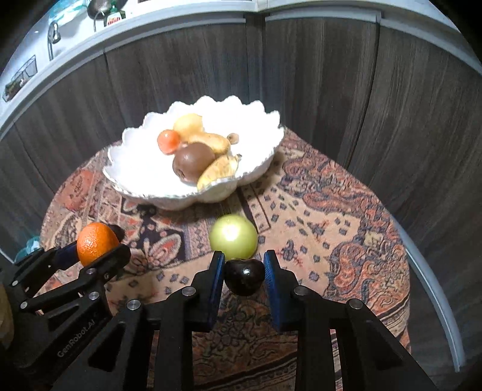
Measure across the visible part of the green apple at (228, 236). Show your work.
True size ≈ 4.7 cm
Edge pixels: (209, 238), (257, 235)
Size in pixels = √((257 - 209)² + (238 - 235)²) = 48 px
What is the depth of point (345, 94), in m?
0.257
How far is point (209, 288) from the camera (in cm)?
7.9
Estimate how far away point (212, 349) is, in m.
0.130
